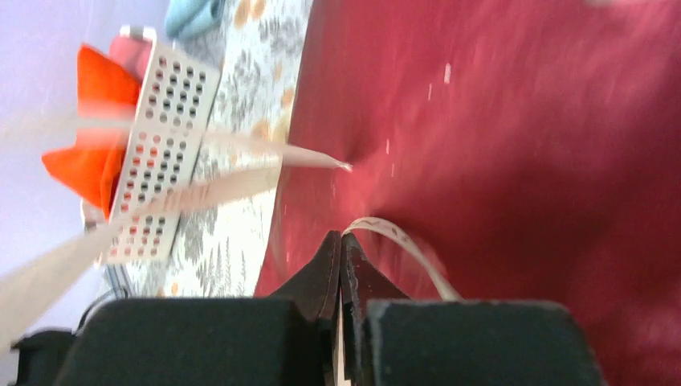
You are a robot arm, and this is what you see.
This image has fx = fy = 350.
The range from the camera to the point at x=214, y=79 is 43 centimeters.
